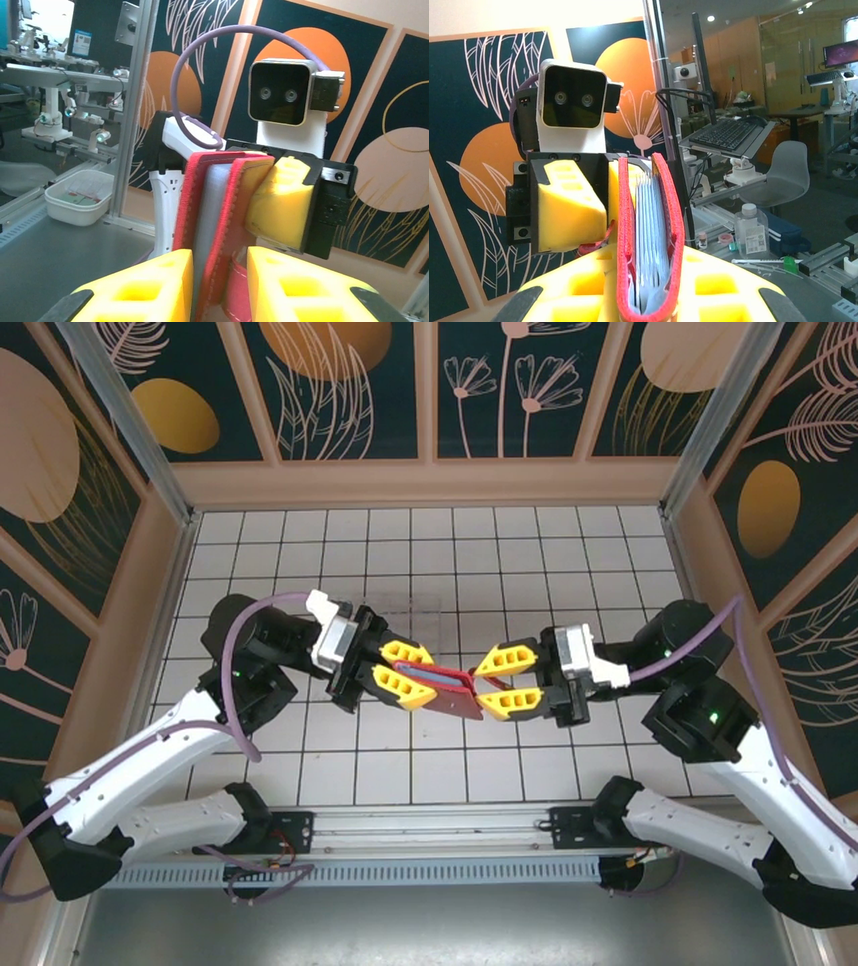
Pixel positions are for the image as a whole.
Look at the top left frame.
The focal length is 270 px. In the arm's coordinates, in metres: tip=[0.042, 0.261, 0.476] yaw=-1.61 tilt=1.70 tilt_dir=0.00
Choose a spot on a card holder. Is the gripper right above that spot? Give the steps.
Card holder: pixel (213, 214)
Going straight down, the gripper lands at: (220, 261)
Gap right in the picture ≈ -0.006 m
Gap up in the picture ≈ 0.006 m
Picture right, in the arm's axes = (cos(yaw), sin(yaw)) = (cos(-1.61), sin(-1.61)) = (-0.039, -0.999)
Picture up, in the arm's axes = (-sin(yaw), cos(yaw)) = (0.999, -0.039)
Move = gap right * picture right + gap up * picture up = -0.006 * (-0.039, -0.999) + 0.006 * (0.999, -0.039) = (0.006, 0.006) m
Target = tip + move = (0.042, 0.261) + (0.006, 0.006) = (0.048, 0.267) m
Distance to move = sqrt(0.006^2 + 0.006^2) = 0.008 m
Lined up (within 0.02 m)? 0.008 < 0.02, so yes
